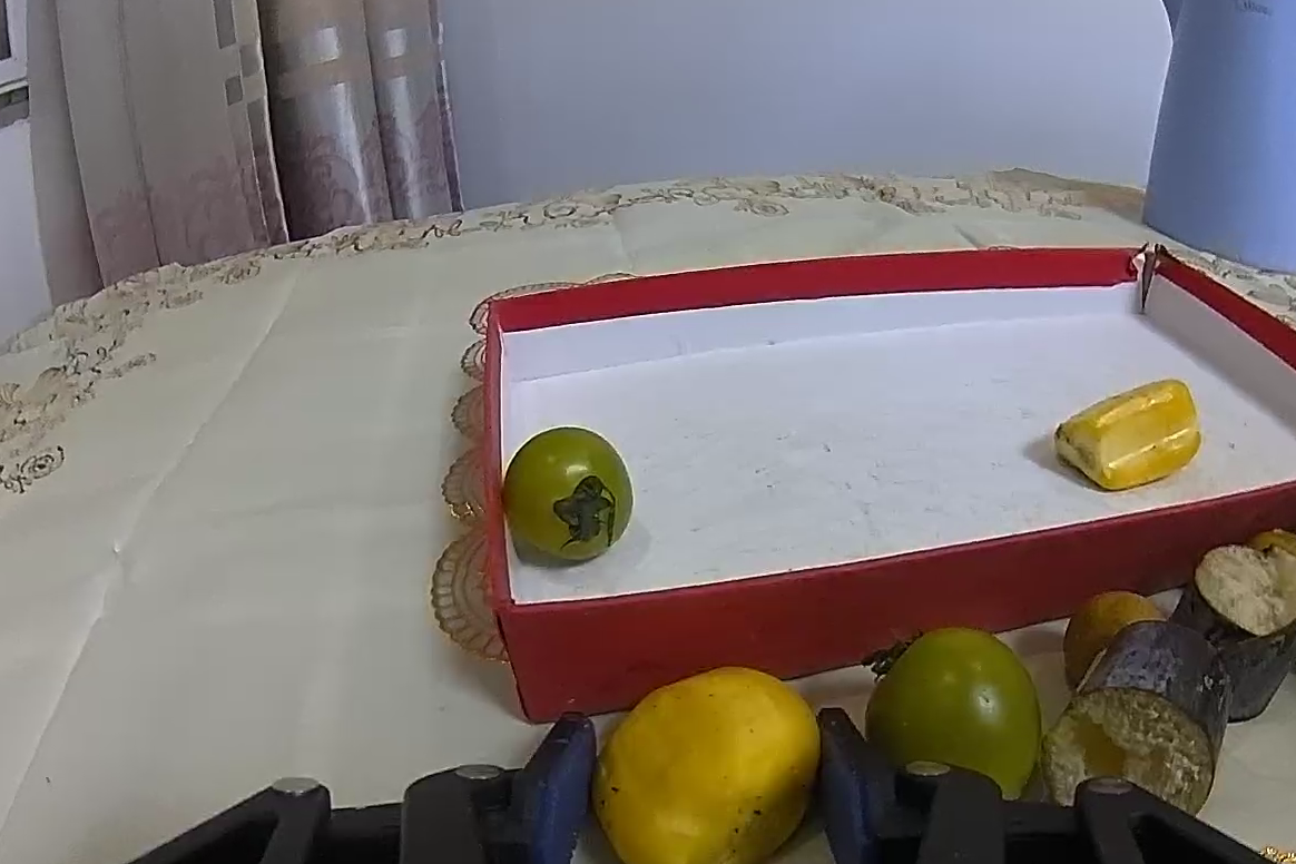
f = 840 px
If you set aside whichever of the light-blue electric kettle located at (1244, 182) and the yellow fruit chunk located at (1132, 439) is farther from the camera, is the yellow fruit chunk located at (1132, 439) what remains?
Yes.
Would it be wrong to say the light-blue electric kettle located at (1244, 182) is in the left half of the picture?
Yes.
Of the green tomato located at (570, 499) and the light-blue electric kettle located at (1244, 182), how many sit further left in the photo than the light-blue electric kettle located at (1244, 182): one or none?
One.
Does the rounded yellow fruit located at (706, 775) fail to be farther from the lens than the green tomato located at (570, 499)?
Yes.
In a depth image where larger numbers mean farther from the camera, which would have the smaller value, the yellow fruit chunk located at (1132, 439) or the light-blue electric kettle located at (1244, 182)?
The yellow fruit chunk.
If someone wrongly assumed the rounded yellow fruit located at (706, 775) and the green tomato located at (570, 499) were equally far from the camera, would they overestimate or underestimate how big the green tomato located at (570, 499) is compared with the rounded yellow fruit located at (706, 775)?
Underestimate.
